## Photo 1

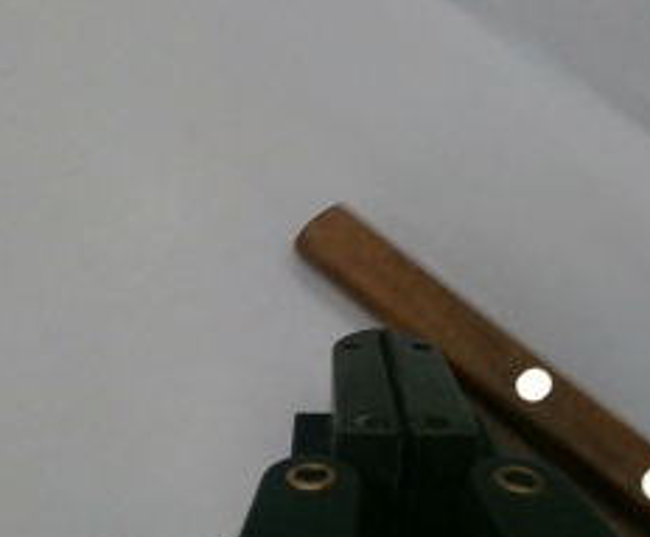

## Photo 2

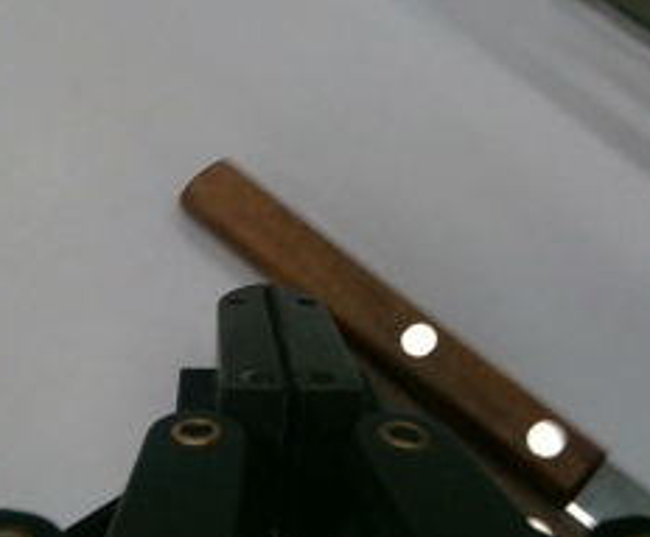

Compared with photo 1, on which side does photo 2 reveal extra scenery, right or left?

Right

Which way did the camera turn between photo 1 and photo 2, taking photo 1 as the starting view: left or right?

Right

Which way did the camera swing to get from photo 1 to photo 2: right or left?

Right

